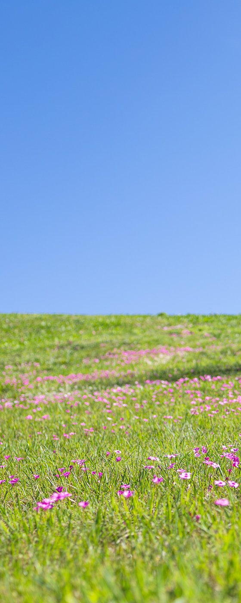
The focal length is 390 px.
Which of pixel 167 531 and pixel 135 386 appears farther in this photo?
pixel 135 386

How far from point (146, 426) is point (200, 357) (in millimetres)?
8151

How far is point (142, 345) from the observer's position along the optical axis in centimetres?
1769

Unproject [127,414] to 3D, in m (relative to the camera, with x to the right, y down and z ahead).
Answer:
(0.12, 2.01, 7.02)

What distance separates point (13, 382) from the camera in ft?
39.9

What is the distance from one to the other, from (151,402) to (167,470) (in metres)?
4.43

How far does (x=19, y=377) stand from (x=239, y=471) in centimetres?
1088

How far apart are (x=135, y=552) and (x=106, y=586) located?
0.53m

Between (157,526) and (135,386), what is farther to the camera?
(135,386)

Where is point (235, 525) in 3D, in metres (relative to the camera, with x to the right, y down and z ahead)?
(0.75, 1.45, 2.55)

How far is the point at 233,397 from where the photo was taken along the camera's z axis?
765 centimetres

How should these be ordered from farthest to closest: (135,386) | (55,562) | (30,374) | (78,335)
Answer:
1. (78,335)
2. (30,374)
3. (135,386)
4. (55,562)

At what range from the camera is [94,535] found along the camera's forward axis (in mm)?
2537

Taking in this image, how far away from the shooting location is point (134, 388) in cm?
983

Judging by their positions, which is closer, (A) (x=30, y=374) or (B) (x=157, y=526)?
(B) (x=157, y=526)

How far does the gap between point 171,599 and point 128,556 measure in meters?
0.64

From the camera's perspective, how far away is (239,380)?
929 cm

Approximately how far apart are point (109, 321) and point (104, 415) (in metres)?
19.3

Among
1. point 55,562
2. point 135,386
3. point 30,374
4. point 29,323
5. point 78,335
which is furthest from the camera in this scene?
point 29,323

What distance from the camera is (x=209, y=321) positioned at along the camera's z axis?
25531 millimetres

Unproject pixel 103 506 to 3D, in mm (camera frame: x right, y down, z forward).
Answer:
(-128, 1579, 3021)

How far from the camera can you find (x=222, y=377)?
10016mm

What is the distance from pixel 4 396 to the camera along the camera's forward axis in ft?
35.1
